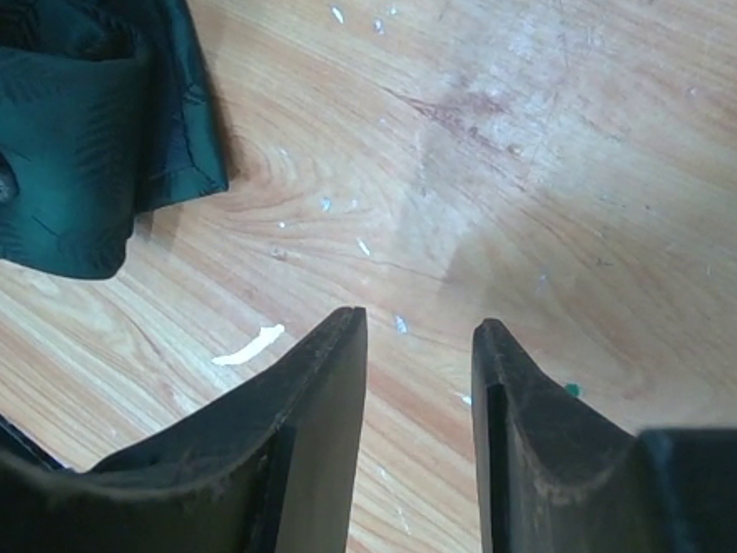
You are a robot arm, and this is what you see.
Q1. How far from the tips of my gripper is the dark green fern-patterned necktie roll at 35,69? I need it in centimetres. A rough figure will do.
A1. Around 10 cm to the dark green fern-patterned necktie roll at 35,69.

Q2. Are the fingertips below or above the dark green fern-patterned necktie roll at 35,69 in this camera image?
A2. In the camera image, the fingertips are below the dark green fern-patterned necktie roll at 35,69.

